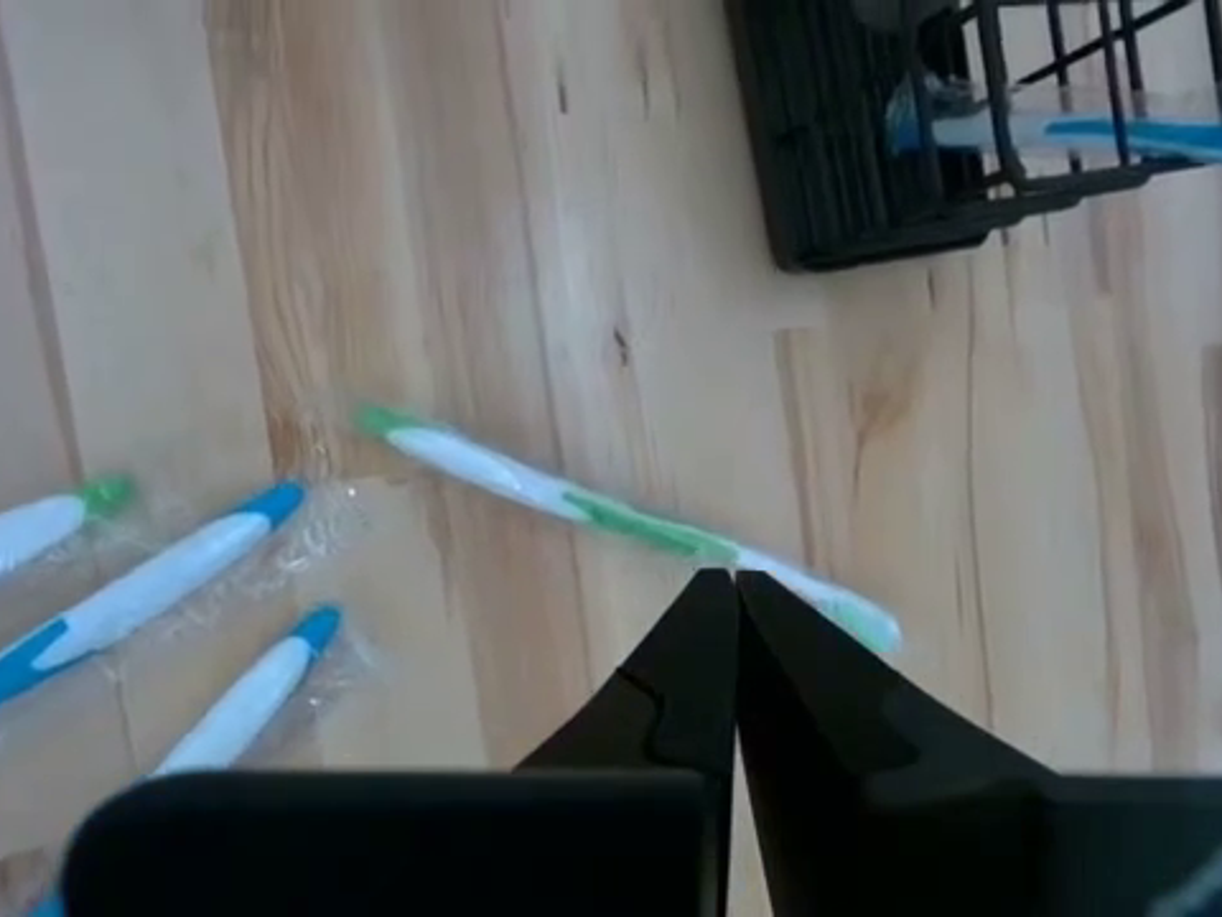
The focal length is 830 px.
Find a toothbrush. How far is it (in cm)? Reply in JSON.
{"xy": [418, 436], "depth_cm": 22.7}
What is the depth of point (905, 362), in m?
0.29
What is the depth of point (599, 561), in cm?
25.4
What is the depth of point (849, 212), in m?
0.25
